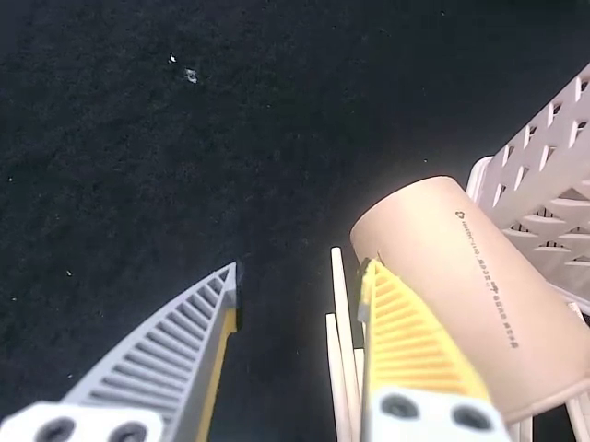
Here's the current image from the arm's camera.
distance from camera to the spot at pixel (35, 161):
20.2 cm
distance from camera to the spot at pixel (303, 37):
26.7 cm
distance from camera to the spot at pixel (176, 319):
9.2 cm
distance from camera to the spot at pixel (189, 268):
18.9 cm
distance from camera to the spot at pixel (85, 246):
18.8 cm
distance from camera to the spot at pixel (77, 89):
22.4 cm
